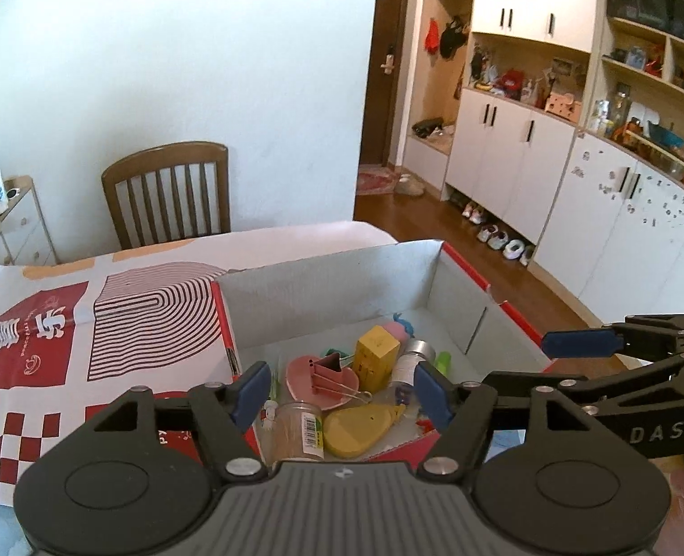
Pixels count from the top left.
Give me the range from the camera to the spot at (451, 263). 39.6 centimeters
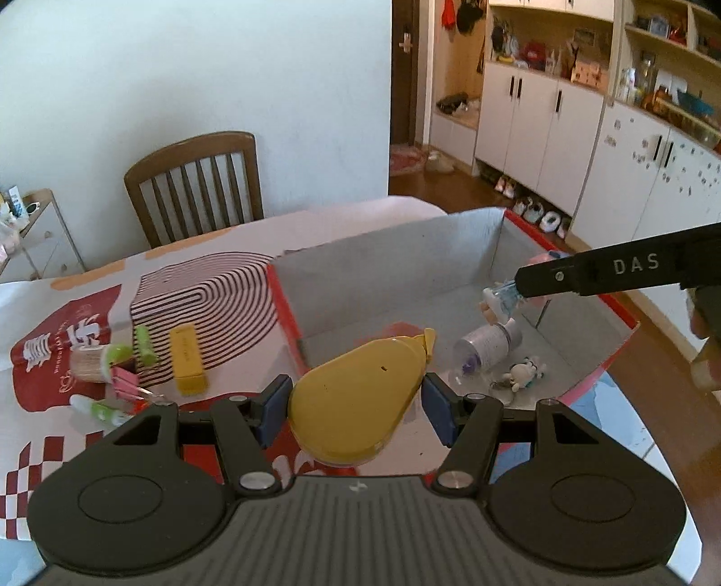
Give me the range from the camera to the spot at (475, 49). 209.3 centimeters
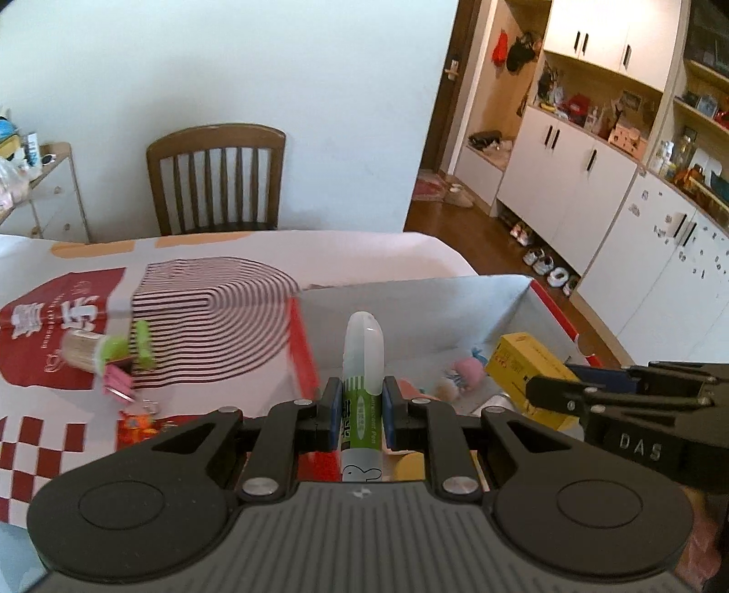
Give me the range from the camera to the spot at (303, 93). 92.5 centimeters
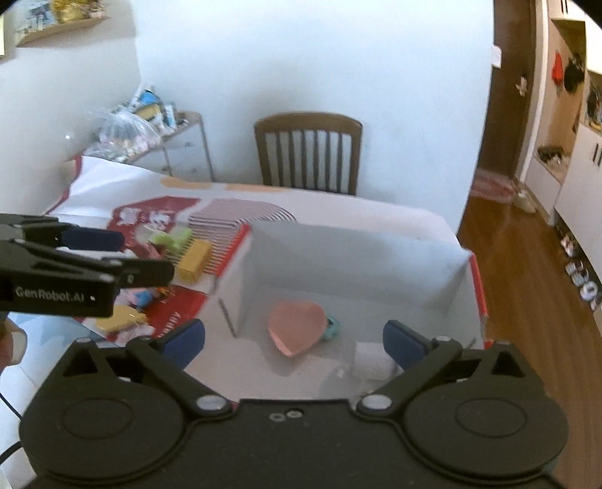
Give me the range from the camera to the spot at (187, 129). 111.3 centimeters
